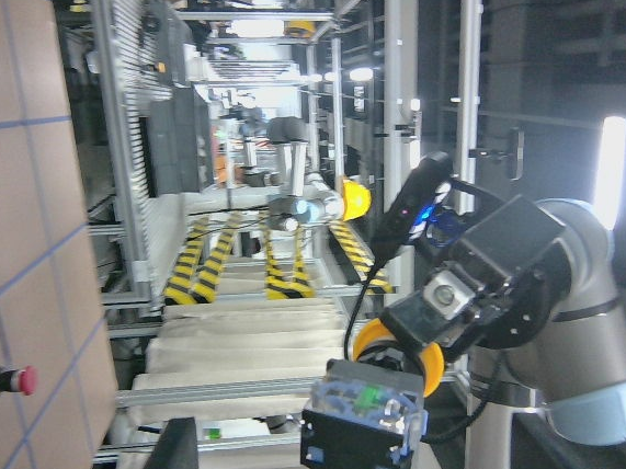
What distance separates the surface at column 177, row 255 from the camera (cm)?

The z-distance from the camera to the surface at column 177, row 255 is 252cm.

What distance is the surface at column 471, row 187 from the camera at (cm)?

The image puts the surface at column 471, row 187 at a depth of 34cm.

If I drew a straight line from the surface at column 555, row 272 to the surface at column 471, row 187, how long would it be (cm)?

Taking depth into account, the surface at column 555, row 272 and the surface at column 471, row 187 are 8cm apart.

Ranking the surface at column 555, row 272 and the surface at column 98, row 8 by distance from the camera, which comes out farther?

In this photo, of the surface at column 555, row 272 and the surface at column 98, row 8, the more distant one is the surface at column 98, row 8.

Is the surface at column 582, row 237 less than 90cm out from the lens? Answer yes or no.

Yes

